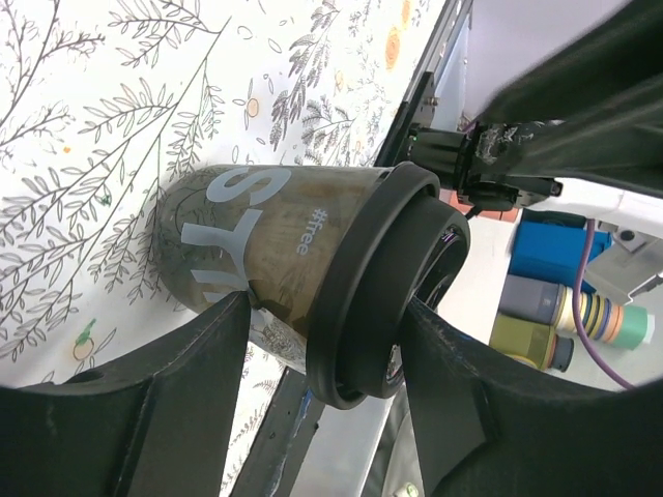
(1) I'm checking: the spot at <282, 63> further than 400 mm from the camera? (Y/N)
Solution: N.
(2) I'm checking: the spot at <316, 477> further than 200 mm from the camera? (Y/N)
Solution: Y.
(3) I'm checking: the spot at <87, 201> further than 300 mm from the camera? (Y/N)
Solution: N.
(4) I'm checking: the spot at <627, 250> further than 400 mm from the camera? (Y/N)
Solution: Y.
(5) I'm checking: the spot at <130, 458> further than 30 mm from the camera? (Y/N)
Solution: Y.
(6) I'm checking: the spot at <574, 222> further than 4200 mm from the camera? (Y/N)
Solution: N.
